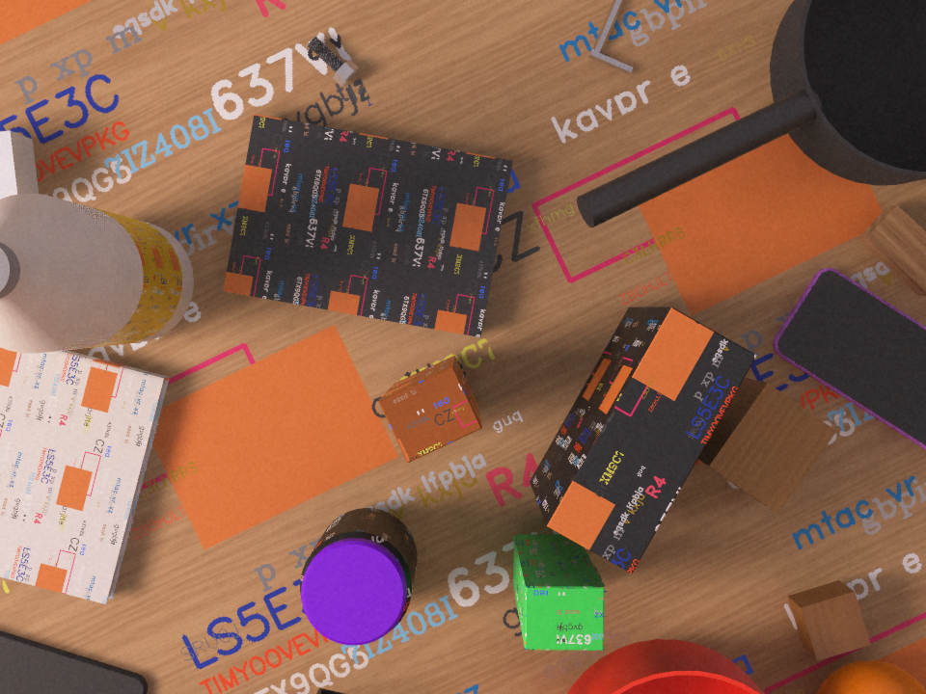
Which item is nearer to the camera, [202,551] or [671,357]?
[671,357]

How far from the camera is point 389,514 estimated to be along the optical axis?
0.972m

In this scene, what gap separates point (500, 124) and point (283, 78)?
159mm

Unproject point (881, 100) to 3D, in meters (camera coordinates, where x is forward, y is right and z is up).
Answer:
(0.970, 0.299, 0.176)

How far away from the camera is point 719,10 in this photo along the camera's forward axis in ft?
3.190

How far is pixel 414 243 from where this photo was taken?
0.954 m

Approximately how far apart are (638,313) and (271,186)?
271mm

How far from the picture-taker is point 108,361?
973 millimetres

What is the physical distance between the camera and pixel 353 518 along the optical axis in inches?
36.74

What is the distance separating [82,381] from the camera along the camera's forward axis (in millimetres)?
960

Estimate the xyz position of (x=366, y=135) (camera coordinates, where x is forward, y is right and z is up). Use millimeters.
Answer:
(952, -68, 148)

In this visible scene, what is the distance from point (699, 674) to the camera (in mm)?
890

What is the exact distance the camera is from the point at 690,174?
86.7 cm

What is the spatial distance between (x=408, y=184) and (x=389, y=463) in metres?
0.201

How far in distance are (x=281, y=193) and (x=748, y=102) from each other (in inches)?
13.37

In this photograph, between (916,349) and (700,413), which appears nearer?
(700,413)
